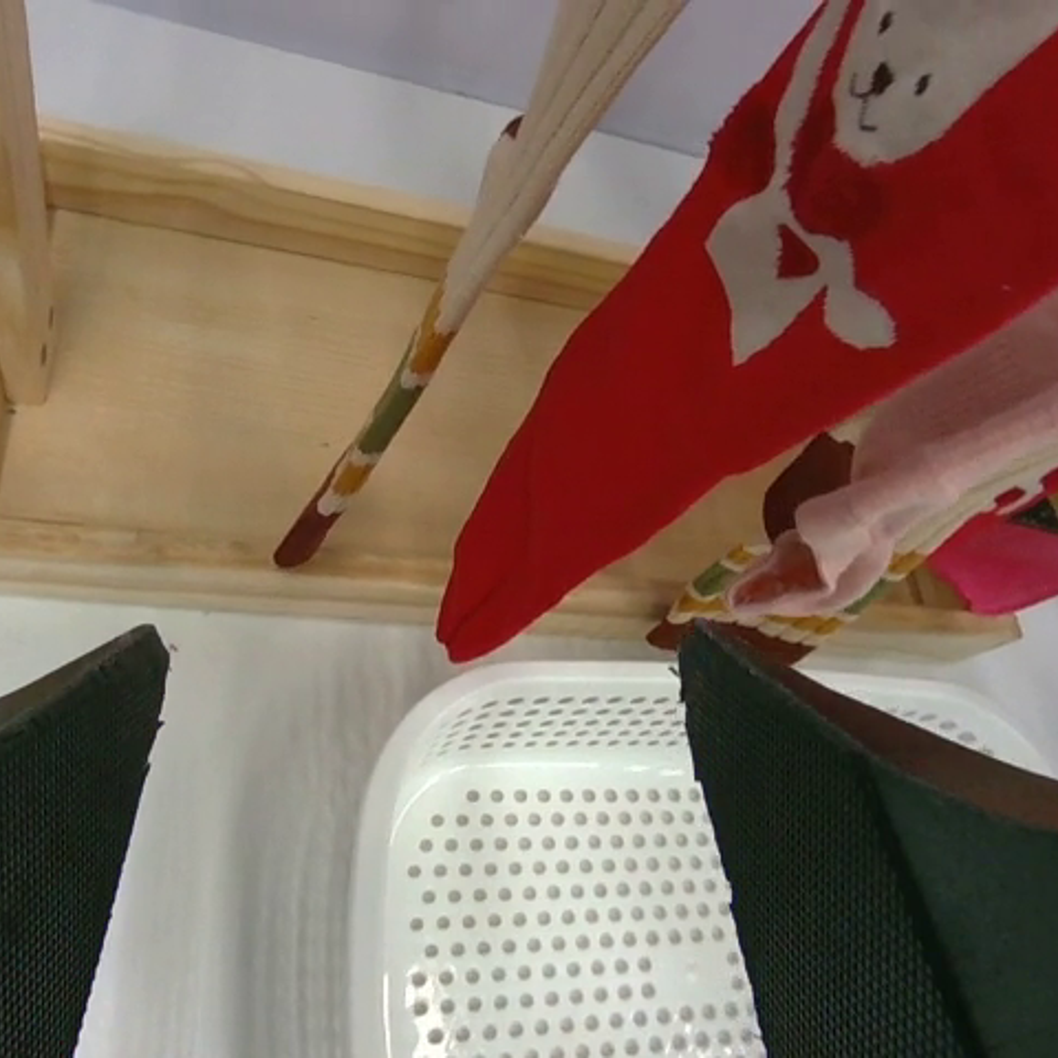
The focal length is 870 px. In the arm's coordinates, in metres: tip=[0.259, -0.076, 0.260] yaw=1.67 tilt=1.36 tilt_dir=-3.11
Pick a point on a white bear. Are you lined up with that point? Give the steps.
White bear: at (743, 309)
Where the gripper would land if lowered vertically: (240, 836)
Error right in the image ≈ 0.063 m
Error up in the image ≈ 0.070 m
Image right, in the arm's axes = (cos(yaw), sin(yaw)) = (cos(1.67), sin(1.67)) = (-0.099, 0.995)
Image up, in the arm's axes = (-sin(yaw), cos(yaw)) = (-0.995, -0.099)
Move = error right × image right + error up × image up = 0.063 × (-0.099, 0.995) + 0.070 × (-0.995, -0.099) = (-0.076, 0.056) m
Goal = tip + move = (0.259, -0.076) + (-0.076, 0.056) = (0.183, -0.020) m
Distance to move = √((-0.076)² + 0.056²) = 0.094 m
Lined up (within 0.02 m)? 0.094 ≥ 0.02, so no
